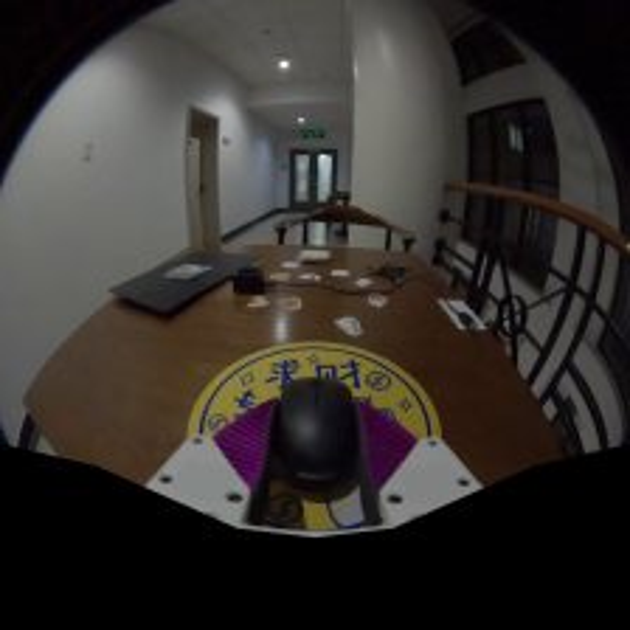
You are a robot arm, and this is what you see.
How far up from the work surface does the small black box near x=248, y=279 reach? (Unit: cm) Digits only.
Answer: 3.0
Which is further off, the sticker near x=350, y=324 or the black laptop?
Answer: black laptop
